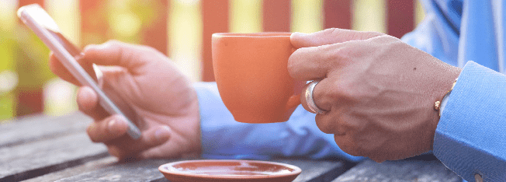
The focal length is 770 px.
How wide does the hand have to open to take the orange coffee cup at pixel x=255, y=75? approx. 0.073 metres
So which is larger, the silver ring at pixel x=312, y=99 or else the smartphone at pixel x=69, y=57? the smartphone
